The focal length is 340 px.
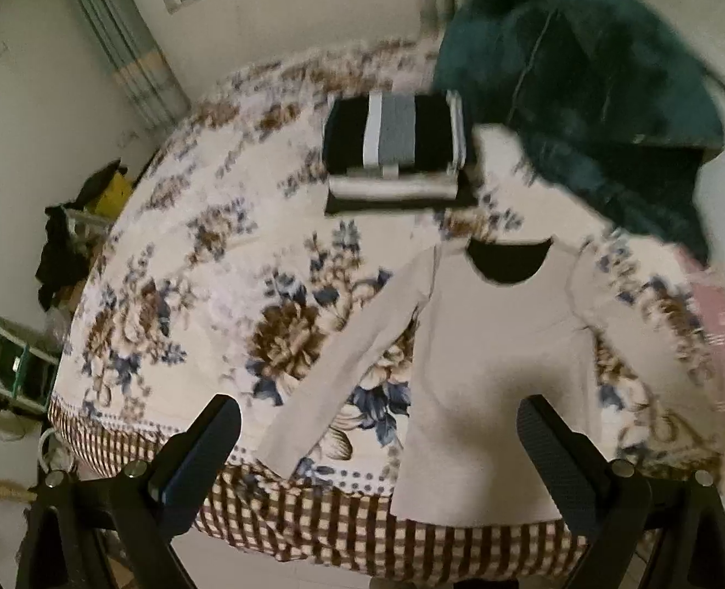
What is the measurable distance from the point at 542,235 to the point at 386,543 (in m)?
0.60

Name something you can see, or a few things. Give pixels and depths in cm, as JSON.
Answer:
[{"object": "floral bed", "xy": [199, 276], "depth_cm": 69.6}, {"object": "dark green blanket", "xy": [588, 106], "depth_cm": 53.8}]

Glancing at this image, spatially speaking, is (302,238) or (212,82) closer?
(302,238)

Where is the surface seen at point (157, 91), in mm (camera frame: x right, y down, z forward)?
(-1250, -1215, 1485)

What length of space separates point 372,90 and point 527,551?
1.20 m

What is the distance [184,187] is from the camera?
34.86 inches

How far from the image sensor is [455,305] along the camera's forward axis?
55.2 centimetres

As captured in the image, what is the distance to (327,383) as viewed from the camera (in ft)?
1.74

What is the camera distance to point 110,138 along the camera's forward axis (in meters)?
1.55

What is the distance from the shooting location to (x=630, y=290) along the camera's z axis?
0.48m

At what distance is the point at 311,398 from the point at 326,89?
38.56 inches

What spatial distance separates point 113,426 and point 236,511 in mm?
373

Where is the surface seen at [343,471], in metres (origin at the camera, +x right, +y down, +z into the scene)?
(-0.031, 0.265, 0.458)

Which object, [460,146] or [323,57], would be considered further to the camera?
[323,57]

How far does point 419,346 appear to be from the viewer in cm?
53.0

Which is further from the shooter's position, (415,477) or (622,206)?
(622,206)

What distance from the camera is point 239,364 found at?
575mm

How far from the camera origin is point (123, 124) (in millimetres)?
1606
